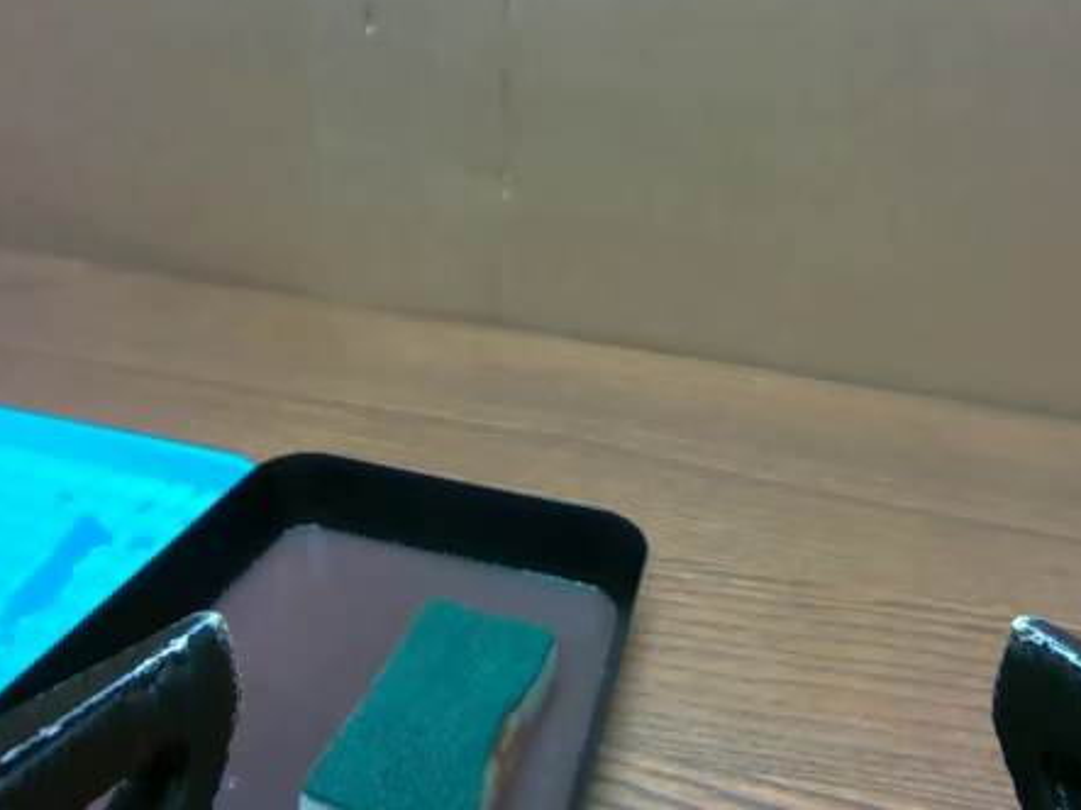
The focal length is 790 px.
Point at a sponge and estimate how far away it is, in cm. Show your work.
Pixel: (416, 757)
Opposite edges: (369, 693), (510, 759)
Span in pixels = sqrt((510 - 369)^2 + (759 - 693)^2) = 156 px
Real span ≈ 5.4 cm
Depth = focal length * real span / span in pixels = 790 * 5.4 / 156 = 27.3 cm
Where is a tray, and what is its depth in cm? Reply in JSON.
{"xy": [340, 540], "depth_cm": 38.4}
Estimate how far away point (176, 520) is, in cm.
38.5
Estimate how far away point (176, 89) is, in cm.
61.5
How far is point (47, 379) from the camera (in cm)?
50.2
